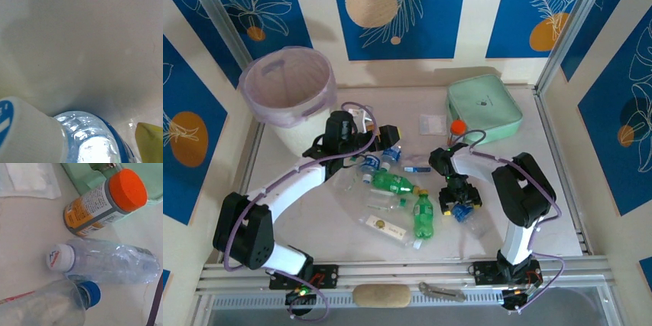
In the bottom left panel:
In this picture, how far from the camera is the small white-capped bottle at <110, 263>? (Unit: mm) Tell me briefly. Measured from the camera, the small white-capped bottle at <110, 263> is 352 mm away.
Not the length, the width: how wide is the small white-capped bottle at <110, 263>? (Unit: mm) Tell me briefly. For the small white-capped bottle at <110, 263>, the width is 55 mm.
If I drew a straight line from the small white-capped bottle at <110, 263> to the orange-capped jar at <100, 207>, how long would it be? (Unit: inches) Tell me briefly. The small white-capped bottle at <110, 263> and the orange-capped jar at <100, 207> are 2.8 in apart.
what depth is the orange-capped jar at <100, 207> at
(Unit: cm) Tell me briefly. Along the camera's viewing axis, the orange-capped jar at <100, 207> is 34.9 cm out.
